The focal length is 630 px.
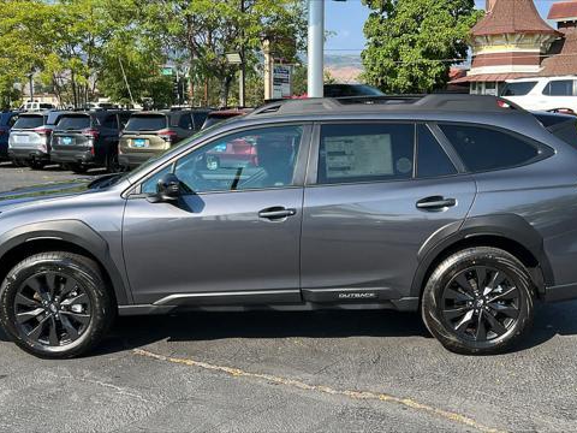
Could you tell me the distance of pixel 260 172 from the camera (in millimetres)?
4409

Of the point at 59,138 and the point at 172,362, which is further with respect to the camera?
the point at 59,138

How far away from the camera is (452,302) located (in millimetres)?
4380

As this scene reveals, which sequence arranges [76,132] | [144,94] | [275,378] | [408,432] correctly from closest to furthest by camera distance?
[408,432]
[275,378]
[76,132]
[144,94]

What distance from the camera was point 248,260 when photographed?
168 inches

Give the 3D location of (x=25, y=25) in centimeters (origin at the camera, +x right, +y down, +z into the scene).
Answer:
(-1114, -808, 2681)

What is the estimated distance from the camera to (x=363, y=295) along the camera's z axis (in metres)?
4.34

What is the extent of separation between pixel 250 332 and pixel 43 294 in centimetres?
155

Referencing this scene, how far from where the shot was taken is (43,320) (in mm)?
4401

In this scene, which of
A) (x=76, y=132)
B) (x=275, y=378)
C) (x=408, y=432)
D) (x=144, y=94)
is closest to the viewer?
(x=408, y=432)

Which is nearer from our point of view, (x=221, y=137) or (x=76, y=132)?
(x=221, y=137)

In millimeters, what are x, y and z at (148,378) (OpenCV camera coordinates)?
(-912, 1052, 4118)

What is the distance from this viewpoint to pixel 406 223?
167 inches

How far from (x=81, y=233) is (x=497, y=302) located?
9.41ft

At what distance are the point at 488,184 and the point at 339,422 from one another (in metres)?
1.92

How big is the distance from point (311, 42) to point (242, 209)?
6839 mm

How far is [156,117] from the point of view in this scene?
49.2 feet

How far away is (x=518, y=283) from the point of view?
4.30 meters

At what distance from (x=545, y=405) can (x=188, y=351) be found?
2380 mm

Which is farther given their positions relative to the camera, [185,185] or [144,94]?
[144,94]

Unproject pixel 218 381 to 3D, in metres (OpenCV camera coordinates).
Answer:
(-0.45, 1.06, 4.04)

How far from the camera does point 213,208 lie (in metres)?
4.26

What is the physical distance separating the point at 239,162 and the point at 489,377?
2194mm
